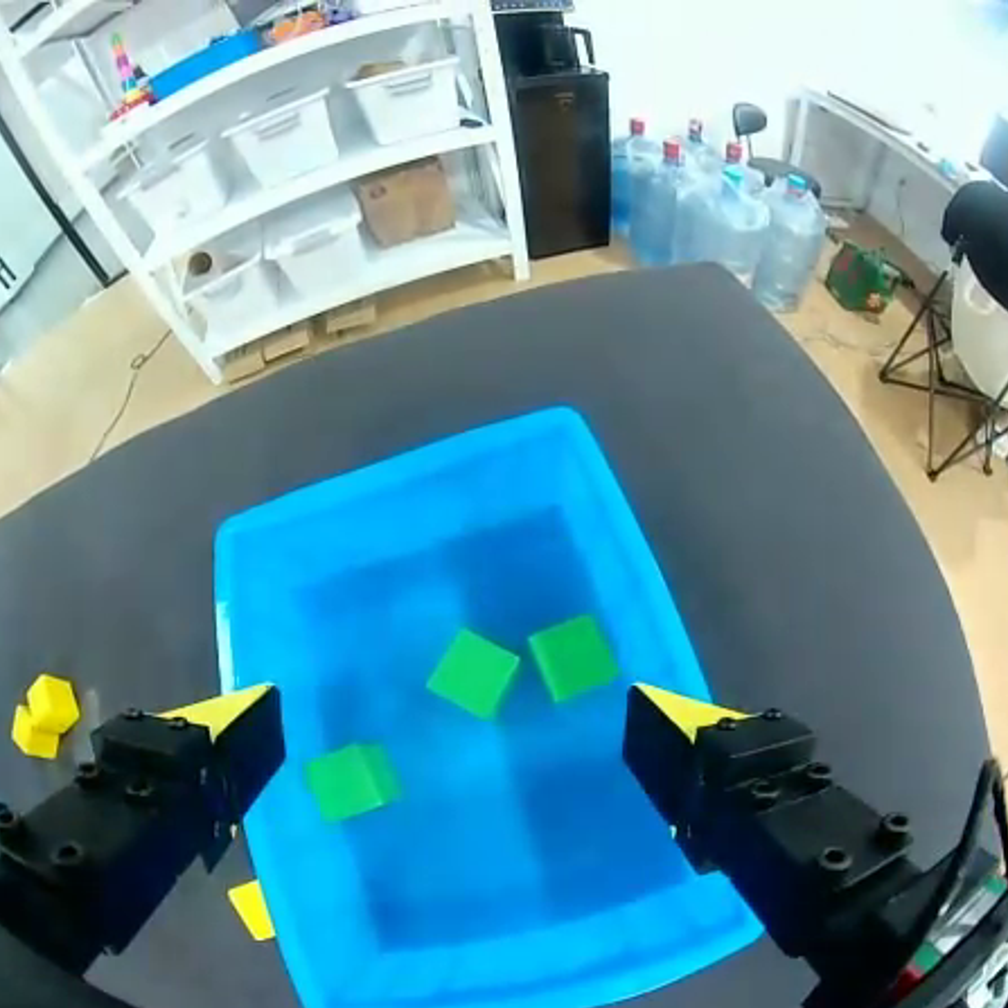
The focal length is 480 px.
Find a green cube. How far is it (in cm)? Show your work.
Pixel: (472, 677)
Edges: (443, 657), (506, 691)
Span in pixels = √((506 - 443)² + (691 - 657)²) = 72 px
True span ≈ 3.0 cm
Distance from the camera = focal length · true span / span in pixels = 480 · 3.0 / 72 = 20.0 cm
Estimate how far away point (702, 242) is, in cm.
106.0
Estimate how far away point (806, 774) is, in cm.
6.1
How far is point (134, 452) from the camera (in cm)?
34.2
